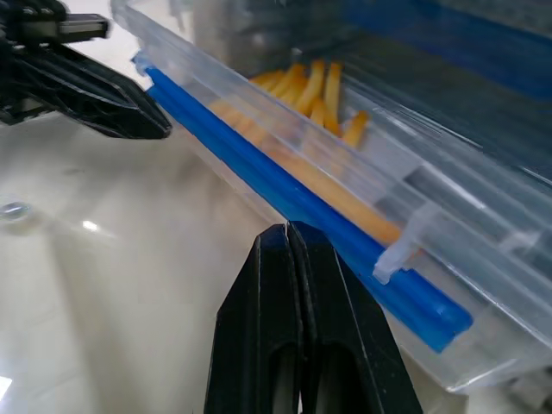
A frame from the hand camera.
camera-nearest of the spot at pixel (x=178, y=188) and the spot at pixel (x=133, y=90)	the spot at pixel (x=133, y=90)
camera range to the spot at pixel (x=243, y=279)	7.0 centimetres
viewer distance to the spot at pixel (x=106, y=384)	13.1 centimetres
